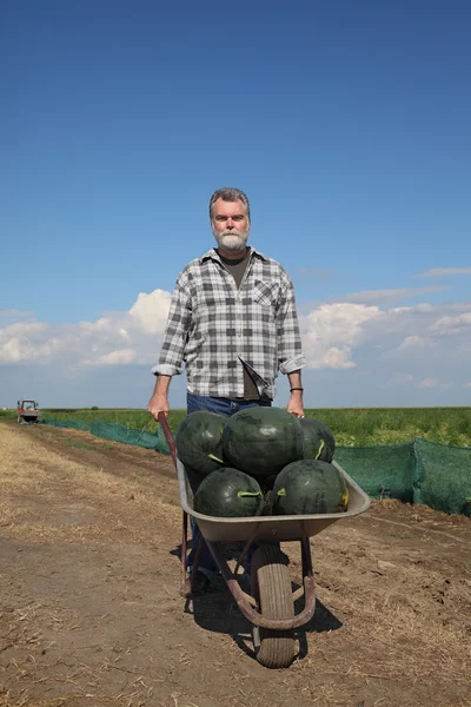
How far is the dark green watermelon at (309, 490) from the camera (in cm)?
321.3
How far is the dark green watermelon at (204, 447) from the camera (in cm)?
364.3
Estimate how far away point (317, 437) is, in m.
3.668
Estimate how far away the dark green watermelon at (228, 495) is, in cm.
325.4
